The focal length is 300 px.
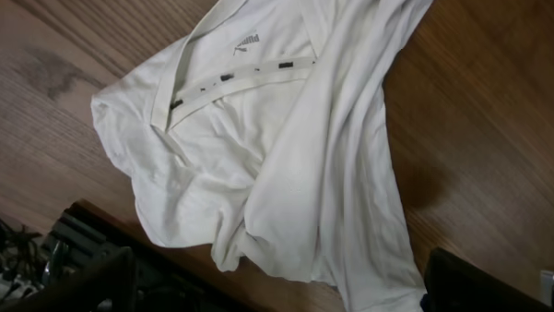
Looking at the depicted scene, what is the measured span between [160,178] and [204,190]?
4.3 centimetres

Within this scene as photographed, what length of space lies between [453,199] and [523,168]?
8.5 cm

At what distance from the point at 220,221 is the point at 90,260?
0.151m

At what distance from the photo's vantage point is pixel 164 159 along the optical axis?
287 mm

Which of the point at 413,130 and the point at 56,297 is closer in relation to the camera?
the point at 56,297

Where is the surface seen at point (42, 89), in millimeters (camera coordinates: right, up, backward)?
(-226, 64, -291)

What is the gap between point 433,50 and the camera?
0.289 meters

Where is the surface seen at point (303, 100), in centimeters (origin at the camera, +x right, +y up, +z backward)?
(2.6, 5.3, -28.6)

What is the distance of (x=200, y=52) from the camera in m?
0.283

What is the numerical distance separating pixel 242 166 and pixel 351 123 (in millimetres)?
116

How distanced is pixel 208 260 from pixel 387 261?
0.215 m

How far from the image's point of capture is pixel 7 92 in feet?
0.954

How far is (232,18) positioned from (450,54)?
0.705 ft

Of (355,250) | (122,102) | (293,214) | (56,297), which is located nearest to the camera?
(56,297)

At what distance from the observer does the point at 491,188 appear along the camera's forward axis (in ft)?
1.106

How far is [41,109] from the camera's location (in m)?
0.297

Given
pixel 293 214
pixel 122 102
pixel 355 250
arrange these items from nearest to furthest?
pixel 122 102
pixel 293 214
pixel 355 250

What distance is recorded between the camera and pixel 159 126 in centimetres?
28.8

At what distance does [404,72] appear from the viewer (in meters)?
0.295

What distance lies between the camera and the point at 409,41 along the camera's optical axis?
0.940 feet

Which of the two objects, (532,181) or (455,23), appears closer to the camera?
(455,23)

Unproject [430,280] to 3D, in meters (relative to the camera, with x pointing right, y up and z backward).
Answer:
(0.048, -0.039, -0.092)
